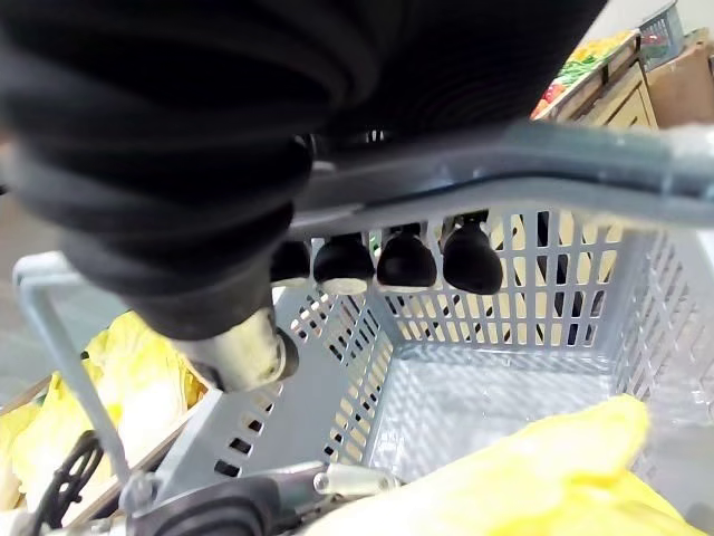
Question: Let me know the depth of the point at (446, 96). Reply in plain English.
Answer: The range from the camera to the point at (446, 96) is 6.5 cm.

Question: Which one's further back, the point at (269, 430) or the basket handle at pixel (524, 169)? Reply in plain English.
Answer: Comparing the basket handle at pixel (524, 169) and the point at (269, 430), the more distant object is the point at (269, 430).

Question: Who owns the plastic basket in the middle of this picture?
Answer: The photo doesn't show who owns the basket, so I can't tell.

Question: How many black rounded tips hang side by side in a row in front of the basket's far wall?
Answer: Four black tips.

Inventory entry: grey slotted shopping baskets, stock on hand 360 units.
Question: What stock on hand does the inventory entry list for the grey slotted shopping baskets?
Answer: The entry lists 360 units on hand.

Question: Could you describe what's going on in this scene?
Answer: A close-up view looks down into a grey plastic basket with slotted sides, with a black ridged sleeve and dark gripper parts in the foreground. Pale yellow, leafy-looking items are at the lower left and bottom right, and colourful produce sits on a wooden display in the background.

Question: I'd like to know the distance between the basket handle at pixel (524, 169) and the point at (232, 424). Reply in plain English.
Answer: Measured point to point, the basket handle at pixel (524, 169) and the point at (232, 424) are 20.5 cm apart.

